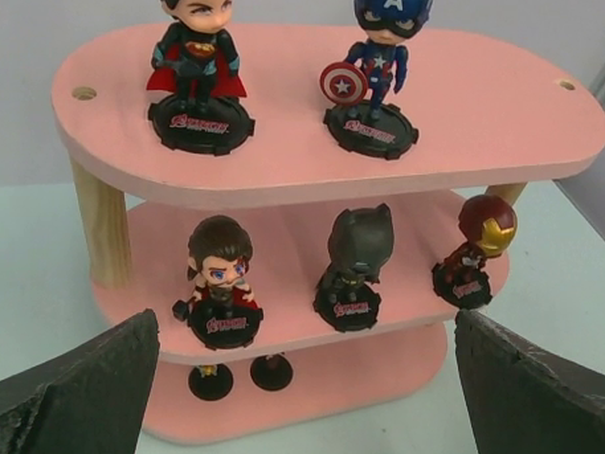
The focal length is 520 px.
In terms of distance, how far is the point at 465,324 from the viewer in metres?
0.136

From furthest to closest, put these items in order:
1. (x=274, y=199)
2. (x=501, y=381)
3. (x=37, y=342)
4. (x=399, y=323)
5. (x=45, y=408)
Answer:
(x=37, y=342), (x=399, y=323), (x=274, y=199), (x=501, y=381), (x=45, y=408)

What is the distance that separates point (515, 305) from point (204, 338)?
51.7cm

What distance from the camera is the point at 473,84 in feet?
1.294

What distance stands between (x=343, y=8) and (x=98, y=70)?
455mm

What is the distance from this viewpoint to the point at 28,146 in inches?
27.48

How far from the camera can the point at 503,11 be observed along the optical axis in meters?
0.771

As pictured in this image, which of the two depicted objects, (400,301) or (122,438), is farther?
(400,301)

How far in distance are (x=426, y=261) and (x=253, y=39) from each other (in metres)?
0.252

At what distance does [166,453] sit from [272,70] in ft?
1.263

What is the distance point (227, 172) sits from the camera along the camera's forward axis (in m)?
0.275

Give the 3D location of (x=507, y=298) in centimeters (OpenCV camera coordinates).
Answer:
(29.9, 10.4, 74.2)

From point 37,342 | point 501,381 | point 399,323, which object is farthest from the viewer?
point 37,342

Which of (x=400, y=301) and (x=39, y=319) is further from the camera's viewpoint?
(x=39, y=319)

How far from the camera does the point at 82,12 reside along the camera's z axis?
60.1 centimetres

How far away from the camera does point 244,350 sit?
394 millimetres

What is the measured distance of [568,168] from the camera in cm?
35.0

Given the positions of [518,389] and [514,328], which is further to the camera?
[514,328]

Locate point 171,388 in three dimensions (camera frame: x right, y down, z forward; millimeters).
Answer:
(-137, 168, 529)

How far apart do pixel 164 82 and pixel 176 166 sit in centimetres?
5.2

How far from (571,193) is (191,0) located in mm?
974

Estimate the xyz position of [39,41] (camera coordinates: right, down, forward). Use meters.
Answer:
(-0.302, -0.212, 0.609)

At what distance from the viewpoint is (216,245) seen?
0.341 metres
